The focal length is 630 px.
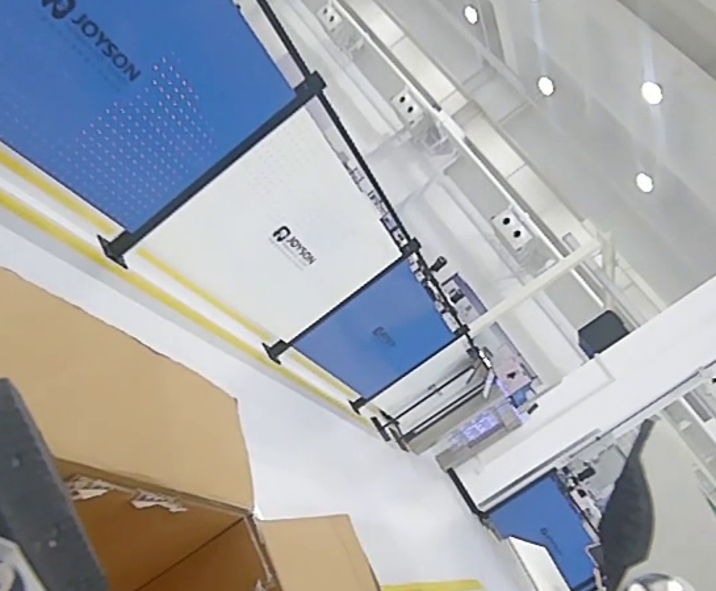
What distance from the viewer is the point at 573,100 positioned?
8.818 m

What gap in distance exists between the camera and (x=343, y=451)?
4.154 m

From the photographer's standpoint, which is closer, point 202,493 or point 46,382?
point 46,382

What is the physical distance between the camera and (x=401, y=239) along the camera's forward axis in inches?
145.21

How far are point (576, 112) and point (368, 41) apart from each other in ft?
9.414

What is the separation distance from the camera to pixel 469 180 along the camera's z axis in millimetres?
8313

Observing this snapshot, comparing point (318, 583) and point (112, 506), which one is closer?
point (112, 506)

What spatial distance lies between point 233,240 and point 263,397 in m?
0.888

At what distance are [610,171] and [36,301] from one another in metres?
8.919

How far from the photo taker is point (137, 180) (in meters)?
2.617

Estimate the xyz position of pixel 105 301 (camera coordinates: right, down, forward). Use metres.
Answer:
(-1.001, 0.020, 2.478)

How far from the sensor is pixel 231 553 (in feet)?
1.775

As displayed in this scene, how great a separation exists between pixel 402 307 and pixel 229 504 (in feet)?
12.199

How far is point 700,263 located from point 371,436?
5.074m

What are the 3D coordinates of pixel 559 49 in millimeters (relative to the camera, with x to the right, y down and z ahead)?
(2545, -3101, 8613)

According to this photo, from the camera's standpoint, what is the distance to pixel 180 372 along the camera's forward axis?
0.551m

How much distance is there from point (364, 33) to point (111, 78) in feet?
21.688

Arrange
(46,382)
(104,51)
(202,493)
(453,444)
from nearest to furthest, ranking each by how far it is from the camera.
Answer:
(46,382) < (202,493) < (104,51) < (453,444)

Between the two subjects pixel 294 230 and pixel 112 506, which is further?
pixel 294 230

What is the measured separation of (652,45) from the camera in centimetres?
812.6

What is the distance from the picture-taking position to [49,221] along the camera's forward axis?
244.2cm

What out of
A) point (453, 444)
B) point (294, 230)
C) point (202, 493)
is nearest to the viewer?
point (202, 493)

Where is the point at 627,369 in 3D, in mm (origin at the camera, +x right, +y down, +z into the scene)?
(2801, 777, 6589)
